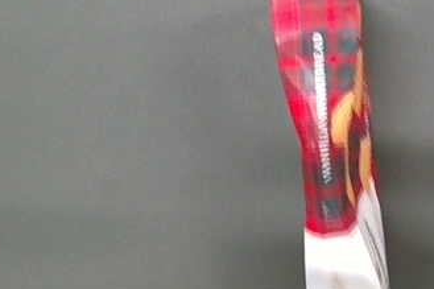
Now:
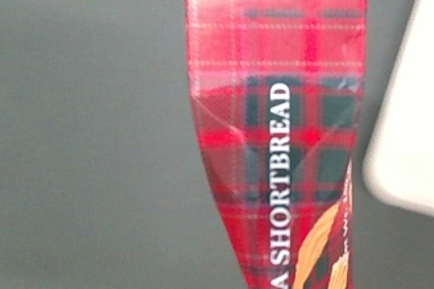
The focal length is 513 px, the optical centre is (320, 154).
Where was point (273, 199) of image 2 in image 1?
moved
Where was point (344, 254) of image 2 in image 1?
moved
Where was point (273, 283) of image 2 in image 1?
moved
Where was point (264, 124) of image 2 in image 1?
moved
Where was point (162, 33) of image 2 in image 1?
out of view
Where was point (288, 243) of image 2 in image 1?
moved
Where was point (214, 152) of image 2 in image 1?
moved
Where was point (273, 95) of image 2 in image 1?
moved
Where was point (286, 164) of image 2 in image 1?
moved
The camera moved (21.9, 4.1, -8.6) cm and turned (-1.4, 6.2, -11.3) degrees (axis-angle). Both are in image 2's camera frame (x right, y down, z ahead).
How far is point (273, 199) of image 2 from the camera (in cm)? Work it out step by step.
Same point in image 1: it moved, so can't triangulate
Depth ≈ 11.8 cm
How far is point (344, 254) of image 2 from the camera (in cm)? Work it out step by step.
Same point in image 1: it moved, so can't triangulate
Depth ≈ 16.8 cm
